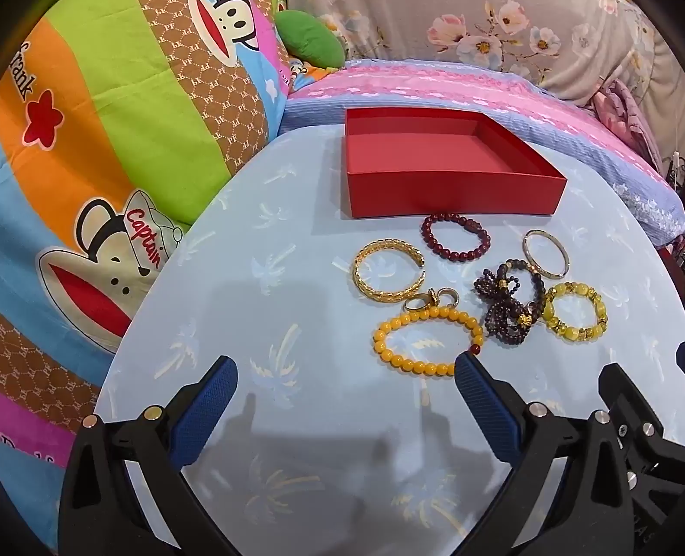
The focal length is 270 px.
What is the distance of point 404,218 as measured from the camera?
24.6cm

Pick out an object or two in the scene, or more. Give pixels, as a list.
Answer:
- adjacent gold rings [430, 299]

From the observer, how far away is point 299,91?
0.566 metres

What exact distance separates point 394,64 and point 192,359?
1.203 meters

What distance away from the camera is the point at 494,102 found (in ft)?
1.538

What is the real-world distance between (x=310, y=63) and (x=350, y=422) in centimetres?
103.3

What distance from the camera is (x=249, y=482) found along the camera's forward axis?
11.5 centimetres

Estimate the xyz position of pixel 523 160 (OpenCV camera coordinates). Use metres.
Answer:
(0.241, -0.157, 0.268)

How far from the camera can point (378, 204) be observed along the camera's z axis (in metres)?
0.238

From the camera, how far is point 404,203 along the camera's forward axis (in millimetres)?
236

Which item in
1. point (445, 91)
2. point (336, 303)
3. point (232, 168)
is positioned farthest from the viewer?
point (445, 91)

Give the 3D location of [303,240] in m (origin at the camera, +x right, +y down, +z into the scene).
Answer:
(-0.036, -0.035, 0.240)

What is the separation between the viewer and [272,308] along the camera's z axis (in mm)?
196

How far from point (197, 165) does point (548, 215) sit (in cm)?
44.3

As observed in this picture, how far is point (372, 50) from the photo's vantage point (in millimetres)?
888

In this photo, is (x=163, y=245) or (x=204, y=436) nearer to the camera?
(x=204, y=436)

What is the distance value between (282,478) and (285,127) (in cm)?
61.1

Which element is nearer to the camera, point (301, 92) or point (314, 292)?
point (314, 292)
